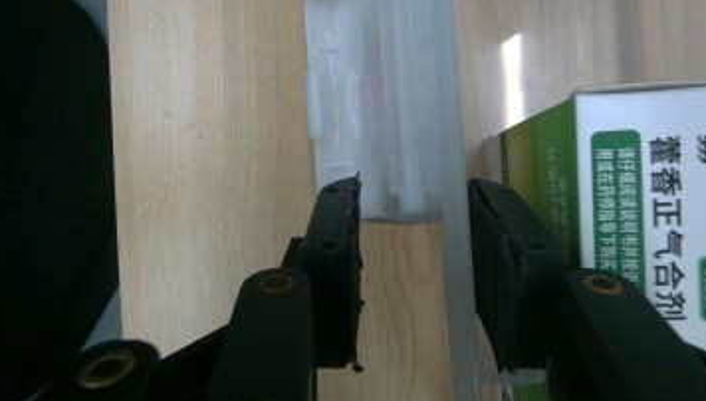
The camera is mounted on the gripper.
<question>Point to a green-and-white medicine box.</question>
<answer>(653,237)</answer>
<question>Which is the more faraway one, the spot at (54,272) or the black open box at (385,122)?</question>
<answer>Not in frame.</answer>
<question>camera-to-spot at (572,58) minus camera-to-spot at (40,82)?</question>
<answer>About -0.073 m.</answer>
